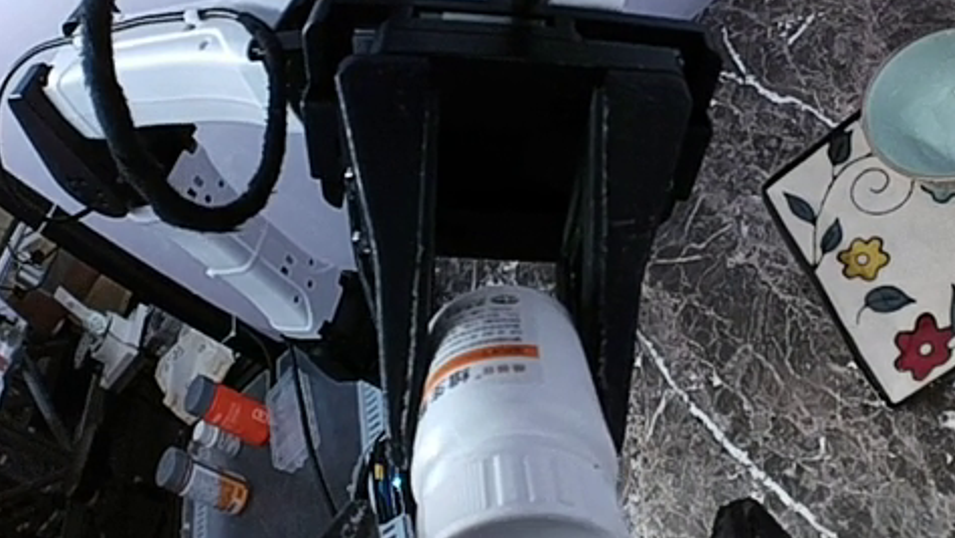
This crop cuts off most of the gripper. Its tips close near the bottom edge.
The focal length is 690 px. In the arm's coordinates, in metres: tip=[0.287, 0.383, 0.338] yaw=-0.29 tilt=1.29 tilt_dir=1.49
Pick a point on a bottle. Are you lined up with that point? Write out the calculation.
Bottle: pixel (510, 474)
Going straight down, the gripper lands at: (551, 535)
Gap right in the image ≈ 0.006 m (measured parallel to the ground, though from here the point appears left of the landing spot)
Gap up in the image ≈ 0.004 m
Image right, in the arm's axes = (cos(yaw), sin(yaw)) = (cos(-0.29), sin(-0.29)) = (0.958, -0.286)
Image up, in the arm's axes = (-sin(yaw), cos(yaw)) = (0.286, 0.958)
Move = gap right × image right + gap up × image up = 0.006 × (0.958, -0.286) + 0.004 × (0.286, 0.958) = (0.007, 0.002) m
New position = tip + move = (0.287, 0.383) + (0.007, 0.002) = (0.294, 0.385) m
Distance to move = √(0.007² + 0.002²) = 0.007 m
Lined up (within 0.02 m)? 0.007 < 0.02, so yes
